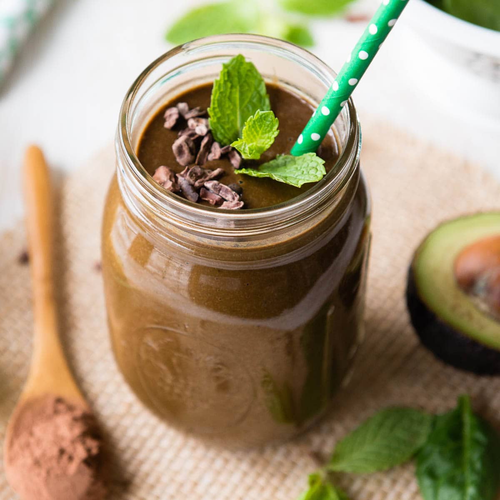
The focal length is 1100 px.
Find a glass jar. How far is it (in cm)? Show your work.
Pixel: (234, 271)
Edge pixels: (225, 37), (243, 445)
Size in pixels = sqrt((243 - 225)^2 + (445 - 37)^2) = 408 px
Real size ≈ 12.4 cm
Distance from the camera = focal length * real size / size in pixels = 1100 * 12.4 / 408 = 33.4 cm
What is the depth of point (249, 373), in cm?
34.6
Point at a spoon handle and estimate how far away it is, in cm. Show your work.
Pixel: (43, 282)
Edge pixels: (33, 146), (51, 392)
Size in pixels = sqrt((51 - 33)^2 + (392 - 146)^2) = 247 px
Real size ≈ 9.6 cm
Distance from the camera = focal length * real size / size in pixels = 1100 * 9.6 / 247 = 42.8 cm
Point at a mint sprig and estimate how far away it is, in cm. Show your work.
Pixel: (382, 441)
Edge pixels: (328, 467), (432, 417)
Size in pixels = sqrt((432 - 328)^2 + (467 - 417)^2) = 115 px
Real size ≈ 4.2 cm
Distance from the camera = focal length * real size / size in pixels = 1100 * 4.2 / 115 = 40.2 cm
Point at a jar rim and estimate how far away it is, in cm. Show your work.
Pixel: (250, 214)
Edge pixels: (118, 126), (360, 142)
Size in pixels = sqrt((360 - 118)^2 + (142 - 126)^2) = 243 px
Real size ≈ 6.8 cm
Distance from the camera = focal length * real size / size in pixels = 1100 * 6.8 / 243 = 30.8 cm
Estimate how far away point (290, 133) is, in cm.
33.4
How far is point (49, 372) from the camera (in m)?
0.41
